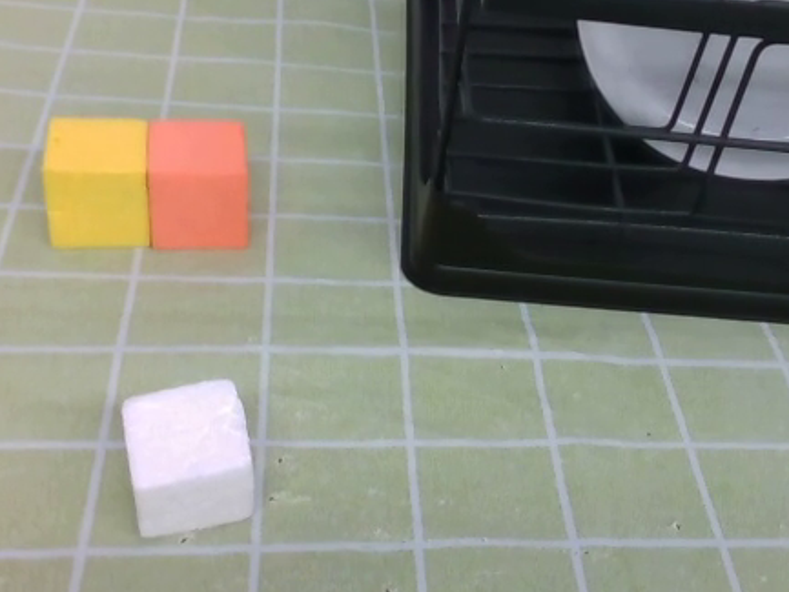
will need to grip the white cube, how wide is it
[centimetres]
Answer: 3.5 centimetres
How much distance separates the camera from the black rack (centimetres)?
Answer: 44.0 centimetres
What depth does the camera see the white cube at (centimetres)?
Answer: 33.8 centimetres
